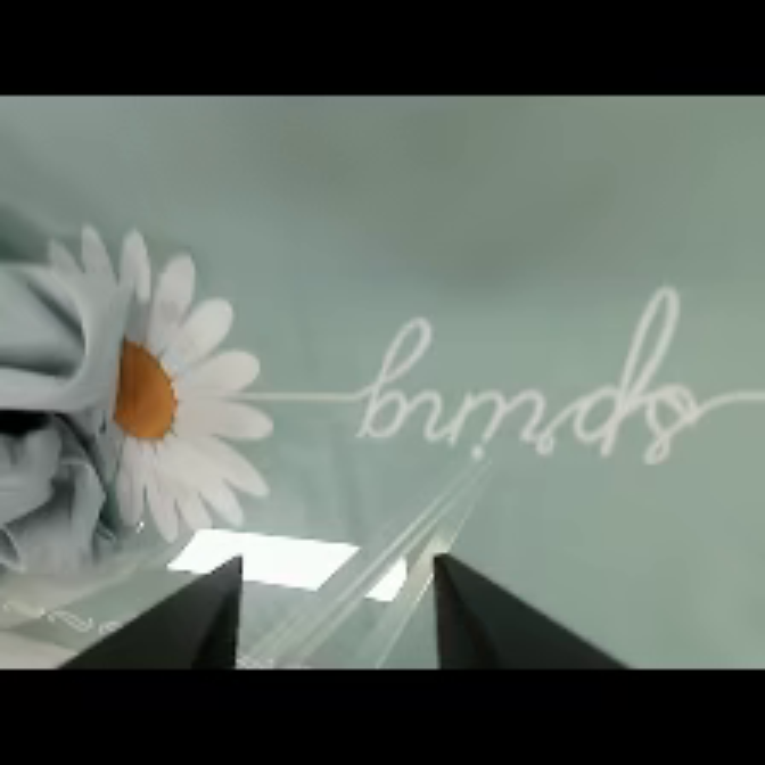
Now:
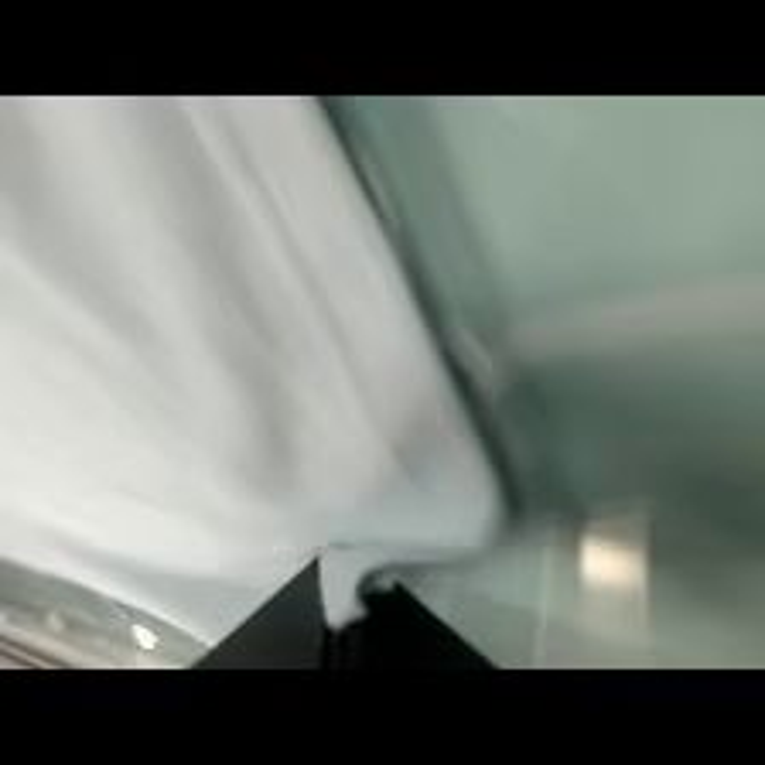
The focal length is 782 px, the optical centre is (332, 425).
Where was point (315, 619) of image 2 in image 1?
on the gripper
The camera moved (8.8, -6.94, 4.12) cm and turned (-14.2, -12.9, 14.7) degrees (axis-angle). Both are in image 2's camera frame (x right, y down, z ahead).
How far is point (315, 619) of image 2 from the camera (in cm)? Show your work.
Match in image 1: it moves with the camera, so can't triangulate
Depth ≈ 15.4 cm
